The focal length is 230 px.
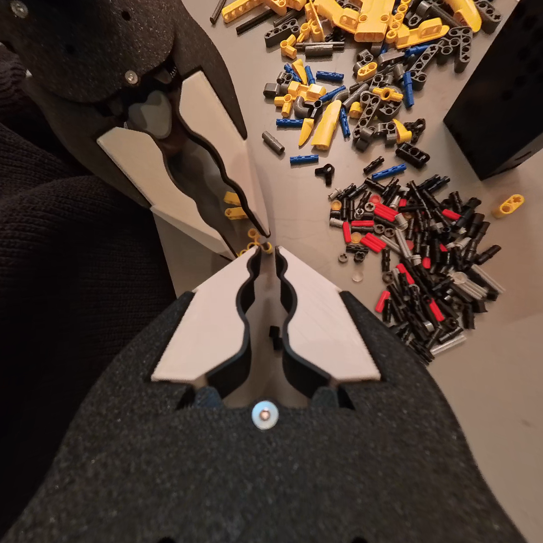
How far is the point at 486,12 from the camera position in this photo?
0.567 ft

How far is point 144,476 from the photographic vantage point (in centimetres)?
4.3

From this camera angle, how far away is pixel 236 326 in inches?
3.15

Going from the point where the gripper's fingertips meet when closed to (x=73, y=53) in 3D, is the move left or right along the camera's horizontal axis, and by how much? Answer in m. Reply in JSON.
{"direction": "left", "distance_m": 0.092}

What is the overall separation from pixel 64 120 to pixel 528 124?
0.240 m

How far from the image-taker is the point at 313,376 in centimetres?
6.8

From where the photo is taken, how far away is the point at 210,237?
5.97 inches

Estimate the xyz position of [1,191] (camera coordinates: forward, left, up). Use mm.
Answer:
(176, 209, 62)

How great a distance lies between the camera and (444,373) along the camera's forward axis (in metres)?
0.149

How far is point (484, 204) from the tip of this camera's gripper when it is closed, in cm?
15.2

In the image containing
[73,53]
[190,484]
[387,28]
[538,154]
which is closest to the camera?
[190,484]

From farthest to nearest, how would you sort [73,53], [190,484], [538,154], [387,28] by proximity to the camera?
[387,28] → [538,154] → [73,53] → [190,484]

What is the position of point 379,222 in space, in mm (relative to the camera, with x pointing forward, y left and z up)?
(169, -80, 36)

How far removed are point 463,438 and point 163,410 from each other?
0.234 feet

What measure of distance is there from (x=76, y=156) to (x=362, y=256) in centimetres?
18.2

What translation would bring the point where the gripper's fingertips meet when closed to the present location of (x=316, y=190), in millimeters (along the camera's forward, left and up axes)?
(35, -37, 52)

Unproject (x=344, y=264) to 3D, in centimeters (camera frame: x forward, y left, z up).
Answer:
(17.4, -5.6, 0.5)

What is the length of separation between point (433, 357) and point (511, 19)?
183mm

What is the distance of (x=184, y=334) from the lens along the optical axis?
77 mm

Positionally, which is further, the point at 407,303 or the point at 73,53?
the point at 407,303

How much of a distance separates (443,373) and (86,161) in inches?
9.71

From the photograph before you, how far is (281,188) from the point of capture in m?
0.195

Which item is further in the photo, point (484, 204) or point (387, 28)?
point (387, 28)

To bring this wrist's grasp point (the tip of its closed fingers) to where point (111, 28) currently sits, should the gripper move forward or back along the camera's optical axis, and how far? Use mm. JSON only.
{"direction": "back", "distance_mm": 45}

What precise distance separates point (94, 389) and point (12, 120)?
28.2cm

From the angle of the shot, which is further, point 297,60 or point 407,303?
point 297,60

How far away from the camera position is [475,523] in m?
0.038
